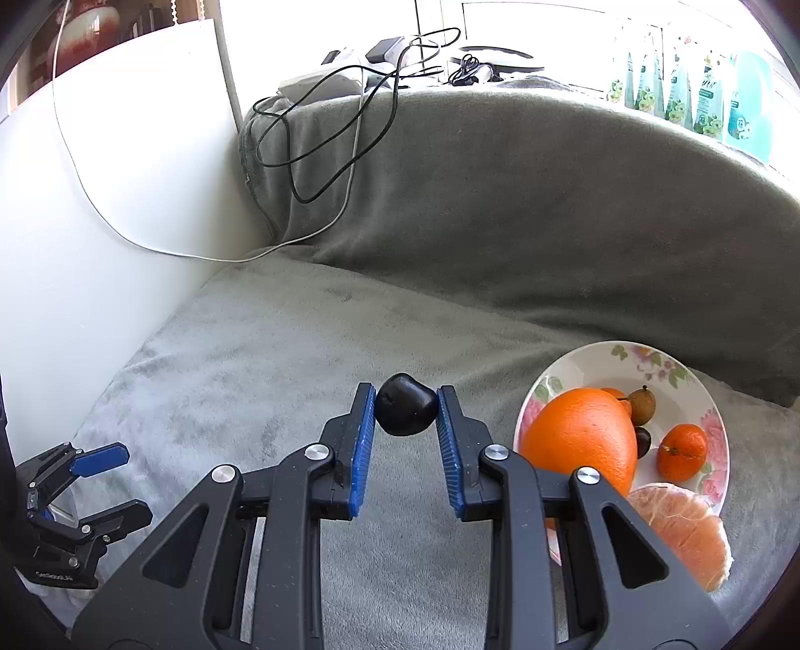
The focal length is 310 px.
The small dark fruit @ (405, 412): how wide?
I'd estimate 24 mm.

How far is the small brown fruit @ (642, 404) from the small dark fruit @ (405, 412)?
Roughly 178 mm.

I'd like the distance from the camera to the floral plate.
Around 197 mm.

